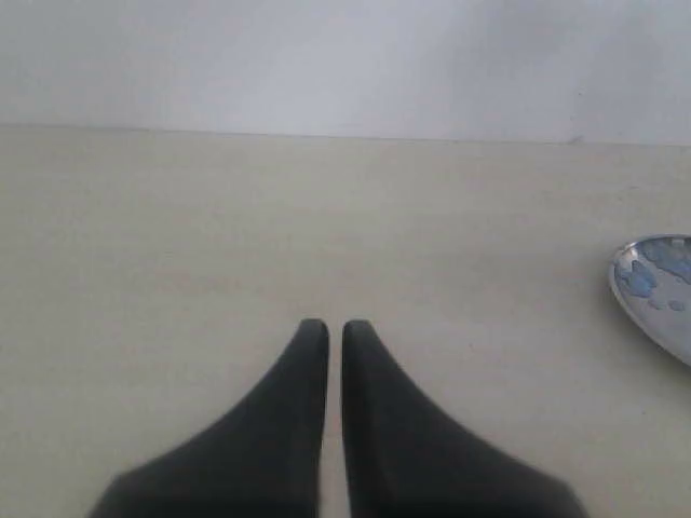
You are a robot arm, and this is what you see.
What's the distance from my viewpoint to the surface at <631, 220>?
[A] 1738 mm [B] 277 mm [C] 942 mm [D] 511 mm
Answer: [D]
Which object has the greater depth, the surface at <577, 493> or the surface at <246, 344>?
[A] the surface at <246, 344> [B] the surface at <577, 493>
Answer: [A]
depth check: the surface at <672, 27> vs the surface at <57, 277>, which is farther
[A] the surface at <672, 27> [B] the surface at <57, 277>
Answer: [A]
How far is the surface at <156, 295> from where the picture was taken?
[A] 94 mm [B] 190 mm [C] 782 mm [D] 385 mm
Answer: [D]
